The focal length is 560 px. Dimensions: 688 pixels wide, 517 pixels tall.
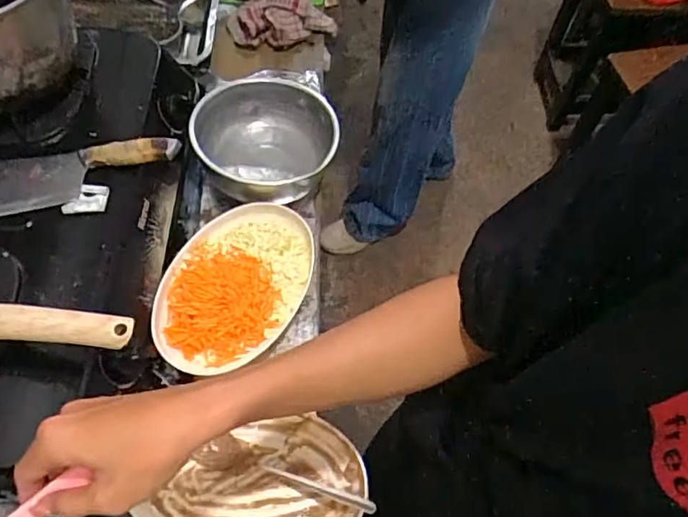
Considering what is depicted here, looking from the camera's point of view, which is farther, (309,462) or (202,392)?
(309,462)

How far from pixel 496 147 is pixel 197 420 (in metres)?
1.562

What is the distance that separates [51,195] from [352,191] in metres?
0.964

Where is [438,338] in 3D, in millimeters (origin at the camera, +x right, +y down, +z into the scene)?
(69, 59, 416)

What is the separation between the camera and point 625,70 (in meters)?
1.387

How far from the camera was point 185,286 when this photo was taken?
0.640 meters

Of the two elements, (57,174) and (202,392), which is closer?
(202,392)

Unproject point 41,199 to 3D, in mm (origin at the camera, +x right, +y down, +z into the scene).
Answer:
(-332, -65, 602)

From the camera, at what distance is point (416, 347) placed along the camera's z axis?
41.1 cm

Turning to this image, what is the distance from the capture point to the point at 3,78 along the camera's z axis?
0.572 meters

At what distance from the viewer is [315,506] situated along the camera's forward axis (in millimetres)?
571

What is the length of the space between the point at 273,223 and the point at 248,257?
0.194 feet

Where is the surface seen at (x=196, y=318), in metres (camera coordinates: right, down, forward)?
(-0.166, 0.068, 0.623)

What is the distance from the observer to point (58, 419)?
0.336m

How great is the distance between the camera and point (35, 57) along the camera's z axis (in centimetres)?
58.7

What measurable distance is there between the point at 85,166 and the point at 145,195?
74mm

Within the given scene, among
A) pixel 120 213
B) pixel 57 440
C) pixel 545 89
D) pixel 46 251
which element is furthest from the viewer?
pixel 545 89

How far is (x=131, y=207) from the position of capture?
639mm

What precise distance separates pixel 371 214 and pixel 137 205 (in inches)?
37.79

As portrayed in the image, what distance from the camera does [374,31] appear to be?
1.914 meters

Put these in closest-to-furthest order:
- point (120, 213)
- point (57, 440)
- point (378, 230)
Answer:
point (57, 440) → point (120, 213) → point (378, 230)

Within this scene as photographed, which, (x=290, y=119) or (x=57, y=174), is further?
(x=290, y=119)

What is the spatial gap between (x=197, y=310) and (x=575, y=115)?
1556 millimetres
